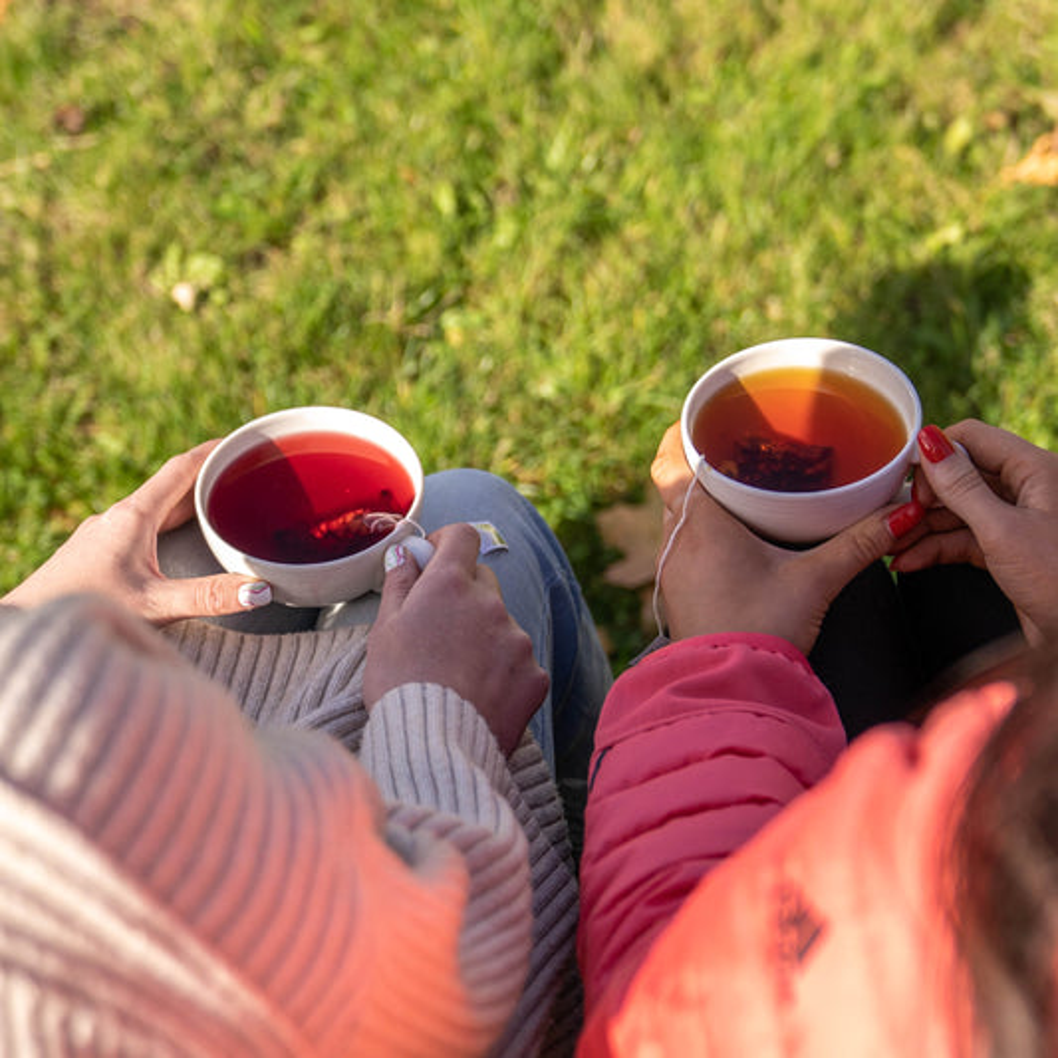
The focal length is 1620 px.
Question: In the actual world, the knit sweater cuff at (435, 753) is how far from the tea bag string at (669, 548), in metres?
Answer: 0.209

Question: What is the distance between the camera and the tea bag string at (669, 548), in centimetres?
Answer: 78.6

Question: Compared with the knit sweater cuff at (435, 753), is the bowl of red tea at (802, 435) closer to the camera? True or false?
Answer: False.

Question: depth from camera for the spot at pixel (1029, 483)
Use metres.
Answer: 0.736

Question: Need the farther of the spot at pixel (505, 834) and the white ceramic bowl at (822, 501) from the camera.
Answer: white ceramic bowl at (822, 501)

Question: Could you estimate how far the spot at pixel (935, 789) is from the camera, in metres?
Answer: 0.500

